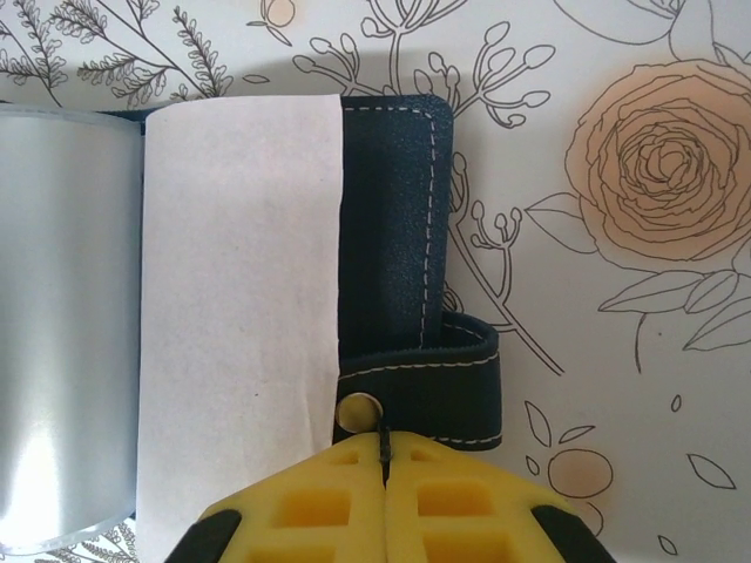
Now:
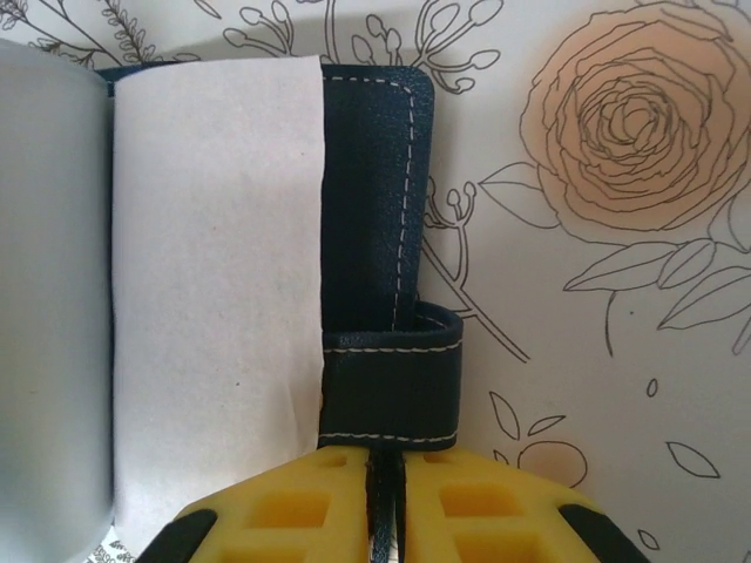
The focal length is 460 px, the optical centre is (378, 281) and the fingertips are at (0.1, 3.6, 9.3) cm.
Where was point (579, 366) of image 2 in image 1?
[609, 380]
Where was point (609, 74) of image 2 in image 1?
[648, 119]
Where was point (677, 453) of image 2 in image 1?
[697, 464]
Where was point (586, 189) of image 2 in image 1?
[622, 220]
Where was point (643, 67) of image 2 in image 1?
[679, 115]
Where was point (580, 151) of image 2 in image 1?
[619, 186]
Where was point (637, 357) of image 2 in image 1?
[663, 374]
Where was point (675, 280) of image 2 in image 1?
[700, 306]
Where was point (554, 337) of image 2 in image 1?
[587, 352]
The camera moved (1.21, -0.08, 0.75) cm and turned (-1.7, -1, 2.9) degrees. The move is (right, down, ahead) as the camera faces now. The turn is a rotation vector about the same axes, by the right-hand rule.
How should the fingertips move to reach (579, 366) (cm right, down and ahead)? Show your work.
Match in image 1: (609, 380)
Lens distortion: small
Corrected for the turn = (609, 380) rotated by (1.7, 1, -2.9) degrees = (622, 355)
Disparity in x = 622 - 579 = 43 px
Pixels from centre = 622 - 378 = 244 px
Depth = (focal length × move right - pixels from centre × move ahead) / disparity = (460 × 1.21 - 244 × 0.75) / 43 = (556.6 - 183) / 43 = 373.6 / 43 = 8.7 cm
Right of the camera = (x - centre x) × depth / focal length = (579 - 378) × 8.7 / 460 = 3.8 cm
Down from the camera = (y - centre y) × depth / focal length = (366 - 281) × 8.7 / 460 = 1.6 cm
From the fingertips = (right, down, depth) - fingertips = (3.8, 1.6, 8.7) - (0.1, 3.6, 9.3) = (3.7, -2.0, -0.6) cm
Between the fingers? no
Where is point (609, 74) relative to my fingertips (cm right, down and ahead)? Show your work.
Match in image 1: (648, 119)
Lens distortion: small
Corrected for the turn = (648, 119) rotated by (1.7, 1, -2.9) degrees = (653, 88)
Disparity in x = 653 - 609 = 44 px
Pixels from centre = 653 - 378 = 275 px
Depth = (focal length × move right - pixels from centre × move ahead) / disparity = (460 × 1.21 - 275 × 0.75) / 44 = (556.6 - 206.25) / 44 = 350.35 / 44 = 8.0 cm
Right of the camera = (x - centre x) × depth / focal length = (609 - 378) × 8.0 / 460 = 4.0 cm
Down from the camera = (y - centre y) × depth / focal length = (74 - 281) × 8.0 / 460 = -3.6 cm
From the fingertips = (right, down, depth) - fingertips = (4.0, -3.6, 8.0) - (0.1, 3.6, 9.3) = (3.9, -7.2, -1.3) cm
Between the fingers? no
